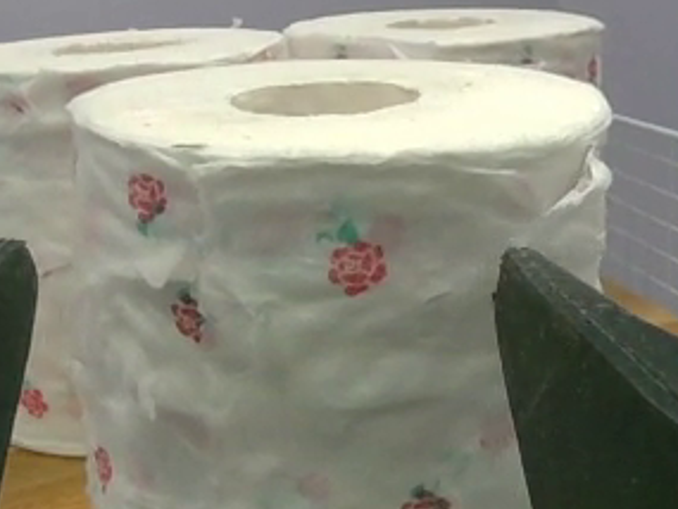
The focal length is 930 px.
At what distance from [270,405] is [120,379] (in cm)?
3.3

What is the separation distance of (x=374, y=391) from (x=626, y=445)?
65mm

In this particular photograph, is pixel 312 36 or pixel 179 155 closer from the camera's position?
pixel 179 155

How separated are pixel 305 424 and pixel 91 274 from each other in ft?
0.164

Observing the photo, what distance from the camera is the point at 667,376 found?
94mm

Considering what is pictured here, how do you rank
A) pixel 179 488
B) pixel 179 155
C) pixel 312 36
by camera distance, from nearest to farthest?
pixel 179 155, pixel 179 488, pixel 312 36

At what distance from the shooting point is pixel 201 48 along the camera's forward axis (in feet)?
0.889

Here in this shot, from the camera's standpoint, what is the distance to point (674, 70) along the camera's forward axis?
598 millimetres

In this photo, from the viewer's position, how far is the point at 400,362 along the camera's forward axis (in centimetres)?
15.5

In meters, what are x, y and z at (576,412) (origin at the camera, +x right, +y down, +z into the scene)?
(0.027, 0.018, 0.110)

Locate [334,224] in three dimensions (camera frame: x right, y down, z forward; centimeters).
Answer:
(-0.1, -0.5, 14.5)

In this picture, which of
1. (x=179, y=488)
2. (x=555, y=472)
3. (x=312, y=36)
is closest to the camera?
(x=555, y=472)

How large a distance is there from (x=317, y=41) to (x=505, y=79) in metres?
0.107

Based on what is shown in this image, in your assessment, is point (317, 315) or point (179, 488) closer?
point (317, 315)

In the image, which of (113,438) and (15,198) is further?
(15,198)

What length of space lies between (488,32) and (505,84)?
4.26 inches

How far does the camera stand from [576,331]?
10.9cm

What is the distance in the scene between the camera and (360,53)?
0.284 m

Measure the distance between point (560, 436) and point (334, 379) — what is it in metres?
0.047

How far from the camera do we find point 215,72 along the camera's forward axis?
22.4 centimetres

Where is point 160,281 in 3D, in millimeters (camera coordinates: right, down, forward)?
(-30, 4, 158)

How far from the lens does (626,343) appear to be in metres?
0.103

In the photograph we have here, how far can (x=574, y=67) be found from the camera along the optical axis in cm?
29.5
